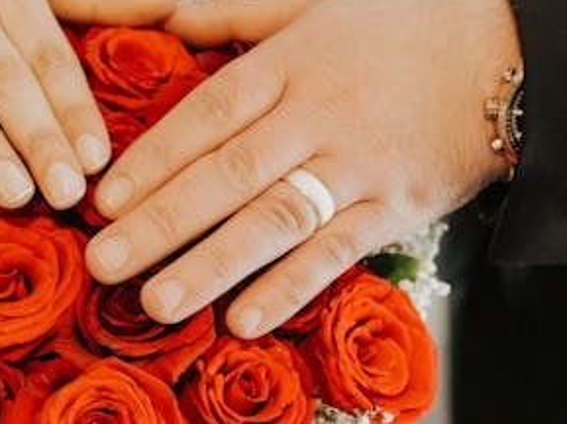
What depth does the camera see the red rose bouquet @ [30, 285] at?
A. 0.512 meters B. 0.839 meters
A. 0.512 meters

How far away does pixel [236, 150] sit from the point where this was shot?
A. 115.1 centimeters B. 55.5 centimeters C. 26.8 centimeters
B. 55.5 centimeters

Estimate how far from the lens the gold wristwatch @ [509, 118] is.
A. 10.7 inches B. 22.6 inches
B. 22.6 inches

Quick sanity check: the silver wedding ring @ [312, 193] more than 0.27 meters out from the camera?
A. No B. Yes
B. Yes

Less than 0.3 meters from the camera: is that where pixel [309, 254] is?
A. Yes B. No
B. No

